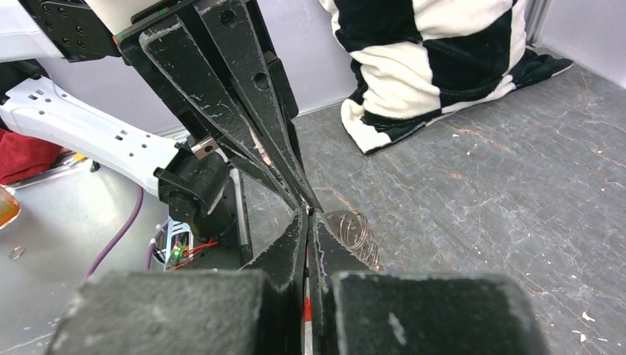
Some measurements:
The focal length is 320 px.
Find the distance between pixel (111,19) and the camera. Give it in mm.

142

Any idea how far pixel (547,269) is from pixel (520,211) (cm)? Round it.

9

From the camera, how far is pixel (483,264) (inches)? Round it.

16

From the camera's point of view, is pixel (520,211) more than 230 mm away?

Yep.

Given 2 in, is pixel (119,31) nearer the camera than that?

Nope.

